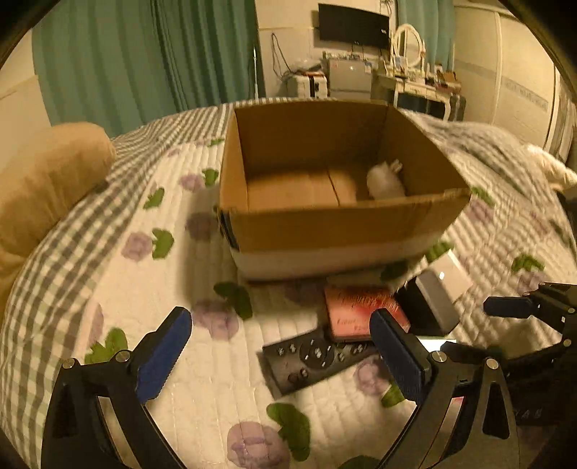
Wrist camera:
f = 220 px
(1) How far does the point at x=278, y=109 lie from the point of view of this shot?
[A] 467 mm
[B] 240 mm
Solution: B
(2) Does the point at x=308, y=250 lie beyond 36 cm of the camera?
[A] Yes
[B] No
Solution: B
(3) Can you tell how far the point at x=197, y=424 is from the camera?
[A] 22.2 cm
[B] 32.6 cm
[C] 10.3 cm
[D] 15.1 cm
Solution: C
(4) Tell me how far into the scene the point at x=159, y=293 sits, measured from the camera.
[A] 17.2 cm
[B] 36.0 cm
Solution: A
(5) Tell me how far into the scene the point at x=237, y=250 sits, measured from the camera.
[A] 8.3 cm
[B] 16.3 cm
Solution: B
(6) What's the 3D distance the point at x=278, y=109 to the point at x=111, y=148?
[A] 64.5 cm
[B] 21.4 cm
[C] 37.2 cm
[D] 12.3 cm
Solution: B
